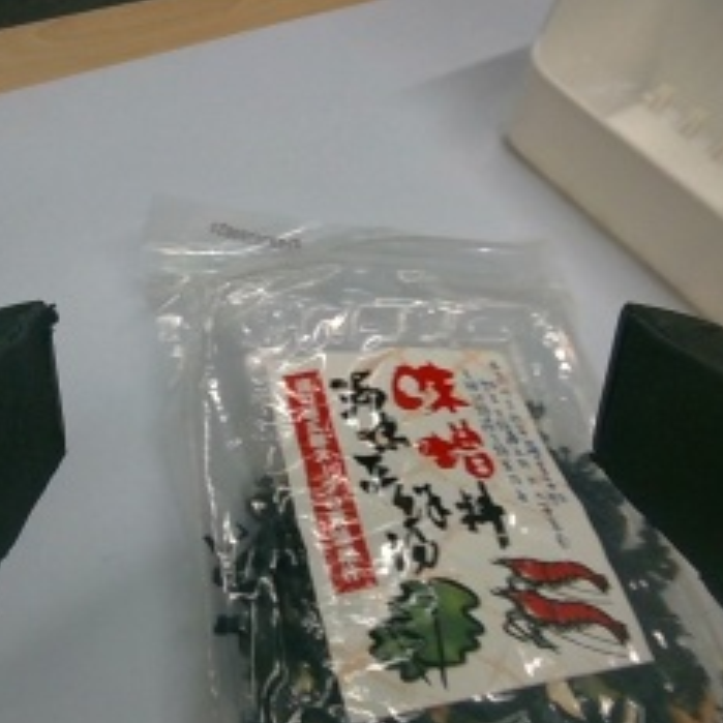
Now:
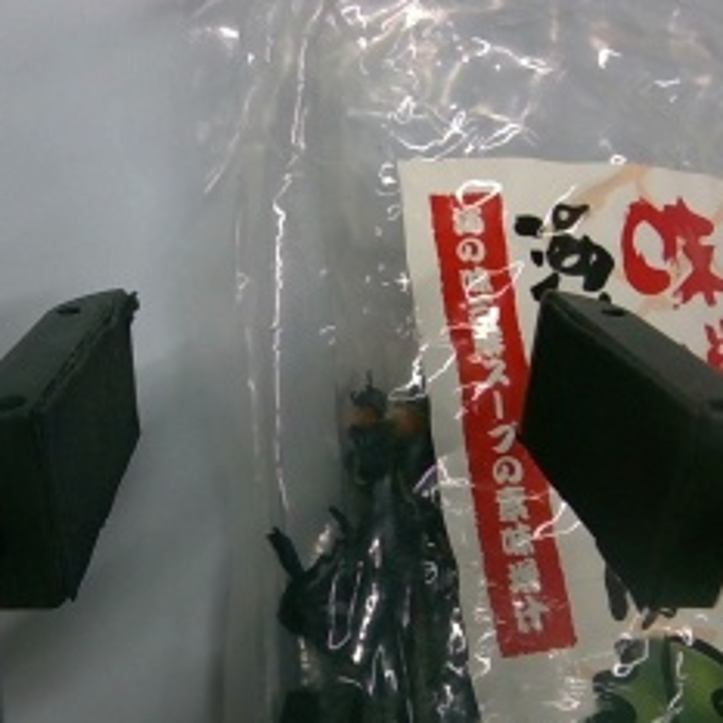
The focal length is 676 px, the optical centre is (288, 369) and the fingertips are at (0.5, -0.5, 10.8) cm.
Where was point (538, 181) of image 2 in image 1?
[343, 362]
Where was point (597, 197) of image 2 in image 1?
[374, 365]
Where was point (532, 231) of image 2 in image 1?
[339, 385]
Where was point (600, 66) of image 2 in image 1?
[377, 305]
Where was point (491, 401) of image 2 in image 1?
[320, 466]
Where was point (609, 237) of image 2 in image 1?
[384, 384]
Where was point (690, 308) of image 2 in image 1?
[438, 415]
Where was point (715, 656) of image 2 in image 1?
[460, 587]
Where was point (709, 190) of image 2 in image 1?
[448, 356]
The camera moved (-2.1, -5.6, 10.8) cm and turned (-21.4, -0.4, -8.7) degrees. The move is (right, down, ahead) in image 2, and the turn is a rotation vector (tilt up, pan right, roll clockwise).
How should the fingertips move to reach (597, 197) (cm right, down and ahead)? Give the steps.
In image 1: (374, 365)
Lens distortion: small
Without the rotation = (374, 365) rotated by (21.4, 0.4, 8.7) degrees = (405, 115)
Shift in x = 405 − 597 = -192 px
Pixels from centre = 405 − 288 = 117 px
Depth = (focal length × move right − pixels from centre × move ahead) / shift = (676 × (-2.1) − 117 × 10.8) / (-192) = (-1419.6 − 1263.6) / (-192) = -2683.2 / (-192) = 14.0 cm
Right of the camera = (x − centre x) × depth / focal length = (597 − 288) × 14.0 / 676 = 6.4 cm
Down from the camera = (y − centre y) × depth / focal length = (197 − 369) × 14.0 / 676 = -3.6 cm
From the fingertips = (right, down, depth) − fingertips = (6.4, -3.6, 14.0) − (0.5, -0.5, 10.8) = (5.9, -3.1, 3.2) cm
Would the fingertips close on that exact spot? no
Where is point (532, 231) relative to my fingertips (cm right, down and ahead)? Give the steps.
In image 1: (339, 385)
Lens distortion: small
Without the rotation = (339, 385) rotated by (21.4, 0.4, 8.7) degrees = (364, 132)
Shift in x = 364 − 532 = -168 px
Pixels from centre = 364 − 288 = 76 px
Depth = (focal length × move right − pixels from centre × move ahead) / shift = (676 × (-2.1) − 76 × 10.8) / (-168) = (-1419.6 − 820.8) / (-168) = -2240.4 / (-168) = 13.3 cm
Right of the camera = (x − centre x) × depth / focal length = (532 − 288) × 13.3 / 676 = 4.8 cm
Down from the camera = (y − centre y) × depth / focal length = (231 − 369) × 13.3 / 676 = -2.7 cm
From the fingertips = (right, down, depth) − fingertips = (4.8, -2.7, 13.3) − (0.5, -0.5, 10.8) = (4.3, -2.2, 2.5) cm
Would the fingertips close on that exact spot? no
